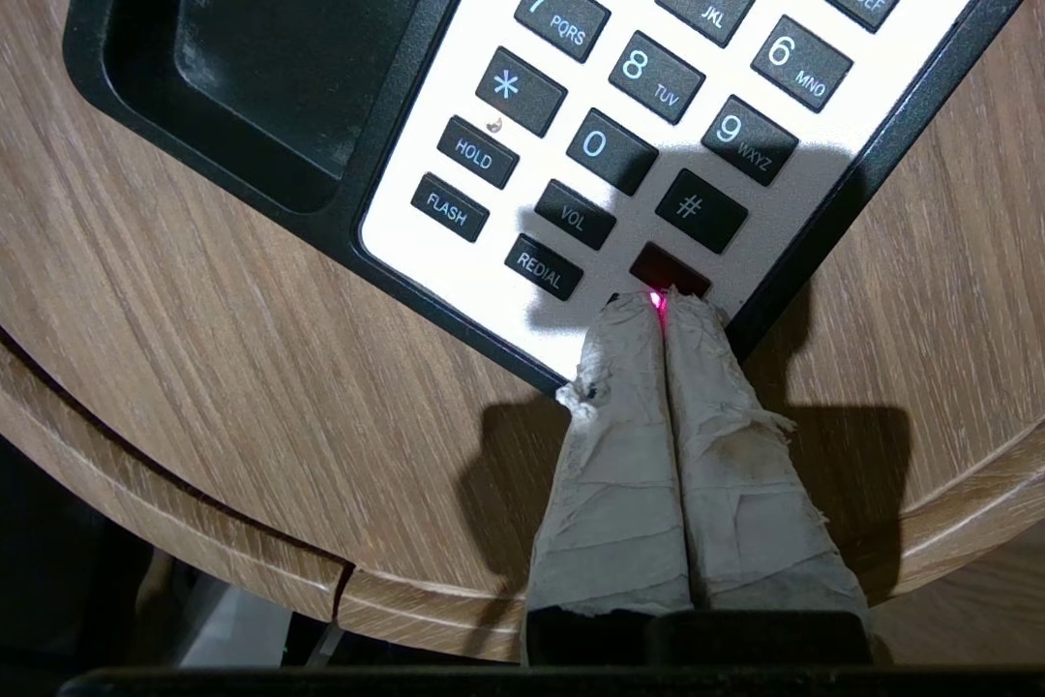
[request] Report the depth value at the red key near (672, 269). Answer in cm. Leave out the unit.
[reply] 12.2
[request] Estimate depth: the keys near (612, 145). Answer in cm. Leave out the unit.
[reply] 11.5
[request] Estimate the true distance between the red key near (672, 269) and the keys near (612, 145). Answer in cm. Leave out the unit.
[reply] 2.6
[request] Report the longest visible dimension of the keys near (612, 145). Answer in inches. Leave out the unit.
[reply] 0.6
